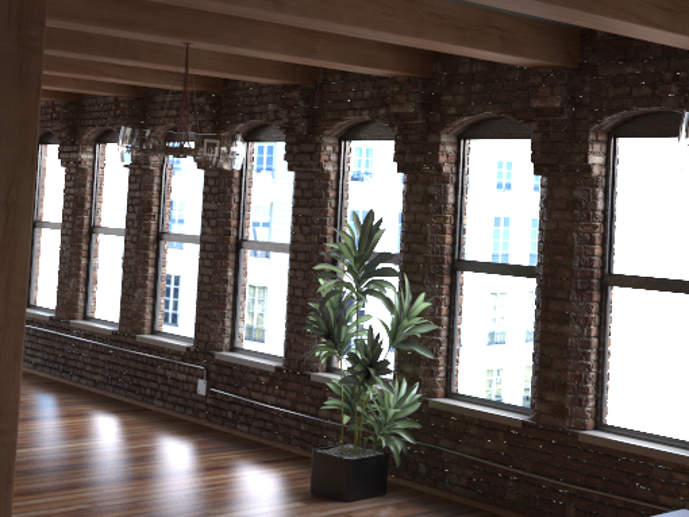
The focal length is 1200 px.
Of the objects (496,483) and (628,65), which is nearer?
(628,65)

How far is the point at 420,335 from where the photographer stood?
30.3 feet

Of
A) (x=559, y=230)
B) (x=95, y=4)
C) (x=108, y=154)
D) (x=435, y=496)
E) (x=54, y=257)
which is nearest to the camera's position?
(x=95, y=4)

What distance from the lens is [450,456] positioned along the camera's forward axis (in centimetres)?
896

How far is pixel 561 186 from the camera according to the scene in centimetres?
813

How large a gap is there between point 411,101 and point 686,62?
7.84 feet

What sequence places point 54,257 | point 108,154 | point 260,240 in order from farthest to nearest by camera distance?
1. point 54,257
2. point 108,154
3. point 260,240

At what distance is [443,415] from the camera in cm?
904

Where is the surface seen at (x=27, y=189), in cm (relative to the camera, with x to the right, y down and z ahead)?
(-104, -23, 405)

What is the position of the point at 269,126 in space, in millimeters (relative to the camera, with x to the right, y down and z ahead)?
(-690, -1225, 11099)

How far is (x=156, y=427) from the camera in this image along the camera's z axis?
1134 cm

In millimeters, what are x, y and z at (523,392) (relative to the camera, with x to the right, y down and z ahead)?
(1286, 956, 8625)

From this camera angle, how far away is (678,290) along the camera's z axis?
7567 mm

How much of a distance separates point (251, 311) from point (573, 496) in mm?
4168

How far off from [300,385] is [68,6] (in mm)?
4293

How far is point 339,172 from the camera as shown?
33.7ft

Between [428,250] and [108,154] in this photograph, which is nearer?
[428,250]

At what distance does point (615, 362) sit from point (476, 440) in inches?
51.4

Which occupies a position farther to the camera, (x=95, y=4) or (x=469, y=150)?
(x=469, y=150)

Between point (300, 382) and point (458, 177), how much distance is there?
8.01 feet

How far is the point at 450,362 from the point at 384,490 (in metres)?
1.06

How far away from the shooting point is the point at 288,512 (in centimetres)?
844

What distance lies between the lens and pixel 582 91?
7.92m
